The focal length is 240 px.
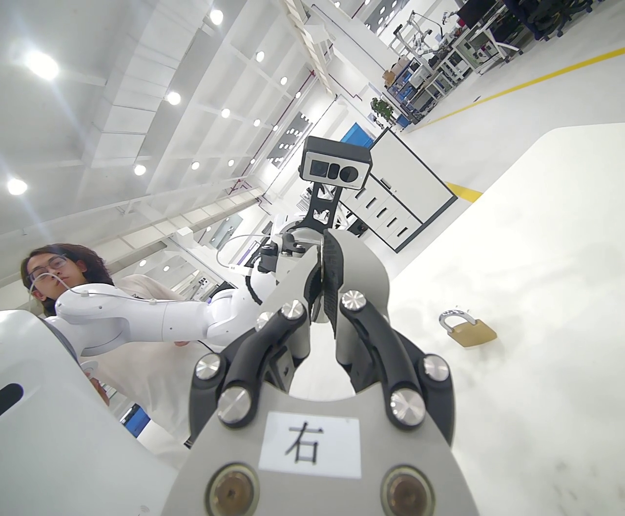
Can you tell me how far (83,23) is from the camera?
178.3 centimetres

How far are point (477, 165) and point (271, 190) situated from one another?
14.373 ft

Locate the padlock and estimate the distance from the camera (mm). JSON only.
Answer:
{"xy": [468, 332], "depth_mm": 273}

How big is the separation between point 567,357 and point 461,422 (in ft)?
0.386

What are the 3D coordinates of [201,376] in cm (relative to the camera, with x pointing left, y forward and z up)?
(3.4, 6.7, -3.9)

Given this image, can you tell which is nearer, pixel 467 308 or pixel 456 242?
pixel 467 308

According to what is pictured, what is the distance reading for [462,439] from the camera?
21.7cm

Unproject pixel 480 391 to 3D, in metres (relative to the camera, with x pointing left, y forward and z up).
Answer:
(-0.174, 0.233, -0.155)

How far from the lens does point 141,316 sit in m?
0.480

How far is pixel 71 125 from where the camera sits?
2322 millimetres

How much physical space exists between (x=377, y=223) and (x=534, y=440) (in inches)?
83.47

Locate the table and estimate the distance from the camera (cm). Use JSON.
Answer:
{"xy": [536, 234], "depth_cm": 29.0}

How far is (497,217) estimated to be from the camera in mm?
376

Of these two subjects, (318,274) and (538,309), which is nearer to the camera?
(318,274)

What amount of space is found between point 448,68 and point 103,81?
550.7 centimetres

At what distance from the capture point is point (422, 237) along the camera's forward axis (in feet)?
6.875

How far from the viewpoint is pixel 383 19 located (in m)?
4.856

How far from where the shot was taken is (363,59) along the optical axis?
4.546m

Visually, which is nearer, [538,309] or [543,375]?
[543,375]
